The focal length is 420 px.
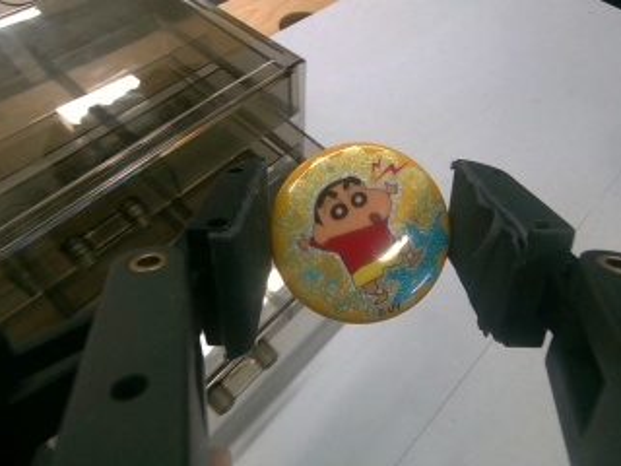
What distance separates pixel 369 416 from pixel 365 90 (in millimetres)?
252

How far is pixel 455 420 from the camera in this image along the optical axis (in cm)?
21.4

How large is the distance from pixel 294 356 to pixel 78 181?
136 mm

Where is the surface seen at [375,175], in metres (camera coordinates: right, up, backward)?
(0.014, 0.013, -0.092)

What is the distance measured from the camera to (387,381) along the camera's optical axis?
0.23 meters

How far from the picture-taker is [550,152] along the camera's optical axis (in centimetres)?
31.5

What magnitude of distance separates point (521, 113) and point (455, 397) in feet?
0.79

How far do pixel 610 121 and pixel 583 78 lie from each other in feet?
0.18

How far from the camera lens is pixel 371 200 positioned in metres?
0.09

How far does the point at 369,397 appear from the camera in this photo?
22.0 centimetres

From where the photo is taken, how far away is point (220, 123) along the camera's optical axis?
19.0 cm

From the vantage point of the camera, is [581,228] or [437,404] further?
[581,228]

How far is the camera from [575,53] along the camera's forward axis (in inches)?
15.18

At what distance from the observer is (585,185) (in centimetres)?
29.8

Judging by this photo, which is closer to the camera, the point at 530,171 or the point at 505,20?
the point at 530,171

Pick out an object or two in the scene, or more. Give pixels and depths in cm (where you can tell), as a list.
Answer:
- box [86,166]
- round yellow badge [359,233]: 9.1 cm

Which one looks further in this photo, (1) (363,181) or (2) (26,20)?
(2) (26,20)

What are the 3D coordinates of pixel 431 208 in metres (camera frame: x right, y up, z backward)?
(0.027, 0.005, -0.093)
